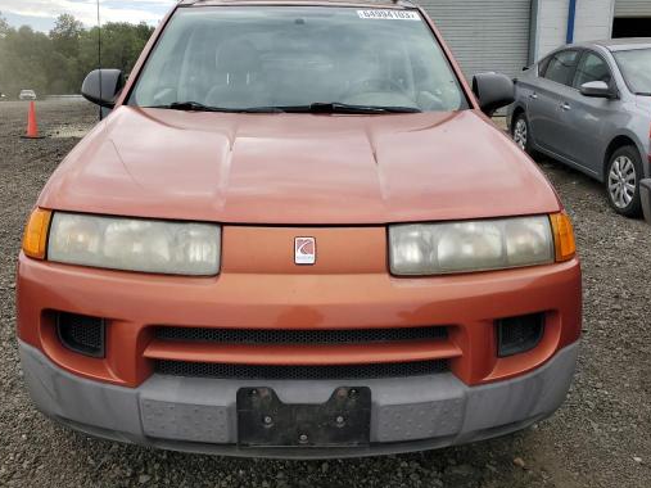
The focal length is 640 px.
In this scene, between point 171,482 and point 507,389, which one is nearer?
point 507,389

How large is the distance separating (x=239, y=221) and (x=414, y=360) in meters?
0.61

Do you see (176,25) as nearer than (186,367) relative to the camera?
No

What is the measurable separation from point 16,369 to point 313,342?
1891 mm

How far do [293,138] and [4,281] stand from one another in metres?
2.75

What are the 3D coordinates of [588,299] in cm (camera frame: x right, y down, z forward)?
(158, 33, 391)

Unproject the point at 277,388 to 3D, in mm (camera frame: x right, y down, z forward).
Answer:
(-127, 383, 1714)

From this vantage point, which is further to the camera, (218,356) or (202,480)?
(202,480)

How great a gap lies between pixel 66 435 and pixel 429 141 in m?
1.76

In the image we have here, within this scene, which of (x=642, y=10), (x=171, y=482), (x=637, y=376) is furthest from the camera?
(x=642, y=10)

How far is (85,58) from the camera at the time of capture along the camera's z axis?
15.4 feet

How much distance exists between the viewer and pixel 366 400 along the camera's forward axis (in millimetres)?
1728

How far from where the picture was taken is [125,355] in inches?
68.0

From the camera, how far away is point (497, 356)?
1845 millimetres

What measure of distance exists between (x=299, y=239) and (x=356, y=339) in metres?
0.32

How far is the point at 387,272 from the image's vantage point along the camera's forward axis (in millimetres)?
1769

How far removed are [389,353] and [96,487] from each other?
3.82 feet

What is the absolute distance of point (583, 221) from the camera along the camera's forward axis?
5693 mm

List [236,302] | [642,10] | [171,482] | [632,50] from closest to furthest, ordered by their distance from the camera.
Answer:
[236,302]
[171,482]
[632,50]
[642,10]

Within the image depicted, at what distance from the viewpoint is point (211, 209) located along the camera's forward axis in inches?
70.6

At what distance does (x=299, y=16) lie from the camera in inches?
125

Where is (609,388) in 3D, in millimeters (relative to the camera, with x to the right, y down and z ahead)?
(1260, 641, 2908)

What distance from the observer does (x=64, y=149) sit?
9.98 meters
